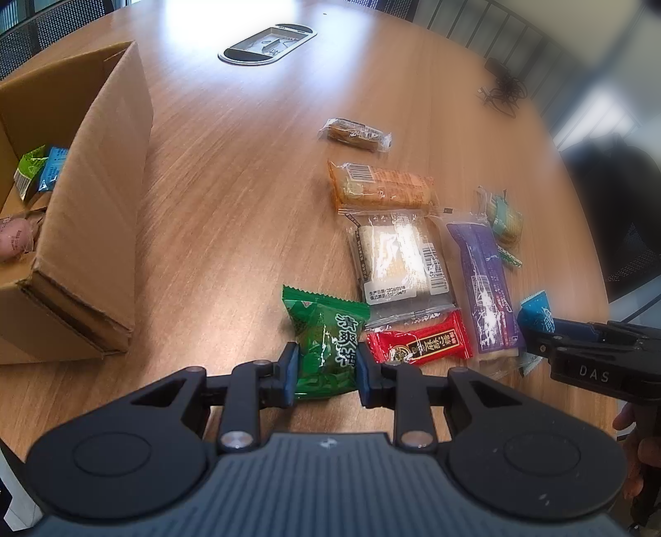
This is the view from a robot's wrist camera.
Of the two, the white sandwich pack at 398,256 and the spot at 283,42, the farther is the spot at 283,42.
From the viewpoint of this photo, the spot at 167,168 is 8.8 inches away.
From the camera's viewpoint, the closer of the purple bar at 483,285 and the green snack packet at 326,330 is the green snack packet.
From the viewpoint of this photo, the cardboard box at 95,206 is 4.3 inches away.
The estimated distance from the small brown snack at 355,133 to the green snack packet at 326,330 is 8.1 inches.
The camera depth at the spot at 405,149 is 12.1 inches.
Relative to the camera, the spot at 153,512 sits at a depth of 1.4 inches.
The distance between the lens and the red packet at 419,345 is 7.2 inches.
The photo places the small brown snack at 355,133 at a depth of 10.7 inches.
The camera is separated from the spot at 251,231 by 8.4 inches.
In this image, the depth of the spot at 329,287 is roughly 8.1 inches.
